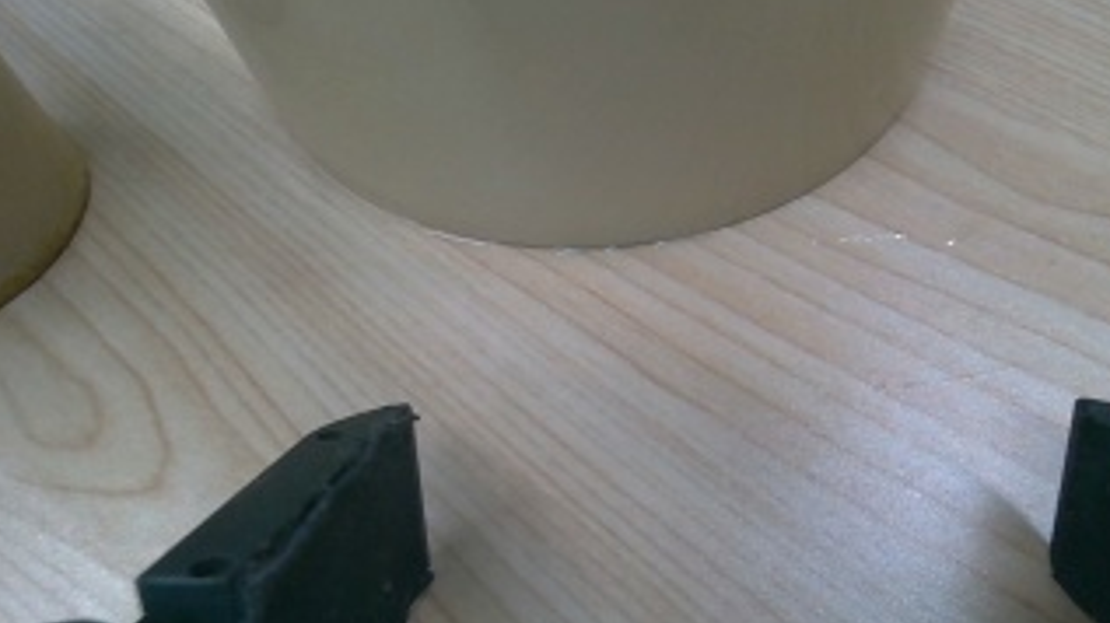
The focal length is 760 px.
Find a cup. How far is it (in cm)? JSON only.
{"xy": [544, 103], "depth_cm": 9.8}
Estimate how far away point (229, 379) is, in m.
0.113
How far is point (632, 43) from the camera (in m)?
0.091
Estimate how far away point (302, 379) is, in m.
0.113
